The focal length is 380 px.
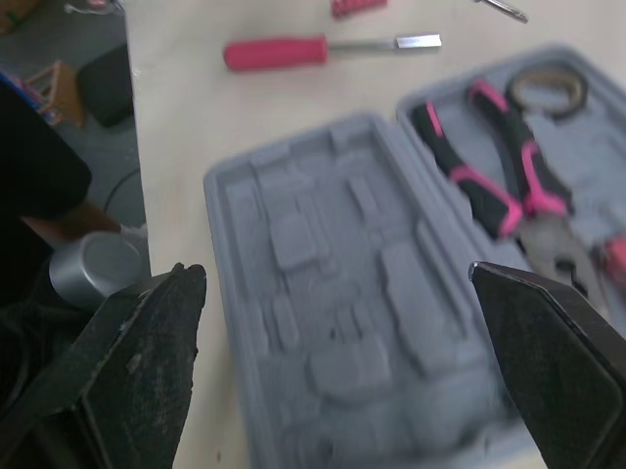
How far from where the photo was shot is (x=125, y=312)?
6.5cm

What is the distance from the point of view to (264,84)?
315 millimetres

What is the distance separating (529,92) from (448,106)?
53 millimetres

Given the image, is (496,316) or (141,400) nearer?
(141,400)

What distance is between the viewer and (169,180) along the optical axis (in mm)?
278

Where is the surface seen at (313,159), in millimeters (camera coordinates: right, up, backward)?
(0, 50, -254)

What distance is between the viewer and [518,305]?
3.09 inches

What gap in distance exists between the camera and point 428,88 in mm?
265

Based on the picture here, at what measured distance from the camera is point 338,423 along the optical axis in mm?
172

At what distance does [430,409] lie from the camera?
6.54 inches

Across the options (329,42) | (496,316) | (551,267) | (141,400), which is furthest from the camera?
(329,42)

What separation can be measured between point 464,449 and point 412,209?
0.393ft

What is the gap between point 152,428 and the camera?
64mm

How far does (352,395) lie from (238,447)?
5.9 centimetres

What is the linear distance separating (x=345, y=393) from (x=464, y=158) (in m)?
0.15

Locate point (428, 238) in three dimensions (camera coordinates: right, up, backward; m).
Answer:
(0.061, -0.002, -0.203)

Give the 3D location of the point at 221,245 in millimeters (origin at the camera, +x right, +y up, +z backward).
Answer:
(-52, -6, -219)

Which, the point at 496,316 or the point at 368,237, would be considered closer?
the point at 496,316

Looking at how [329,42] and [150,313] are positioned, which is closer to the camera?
[150,313]

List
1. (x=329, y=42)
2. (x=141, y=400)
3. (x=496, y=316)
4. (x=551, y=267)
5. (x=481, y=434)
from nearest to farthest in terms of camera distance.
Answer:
1. (x=141, y=400)
2. (x=496, y=316)
3. (x=481, y=434)
4. (x=551, y=267)
5. (x=329, y=42)

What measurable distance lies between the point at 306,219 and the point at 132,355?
166 mm

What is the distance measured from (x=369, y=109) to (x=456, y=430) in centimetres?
20.9

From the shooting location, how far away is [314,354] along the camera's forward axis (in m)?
0.19
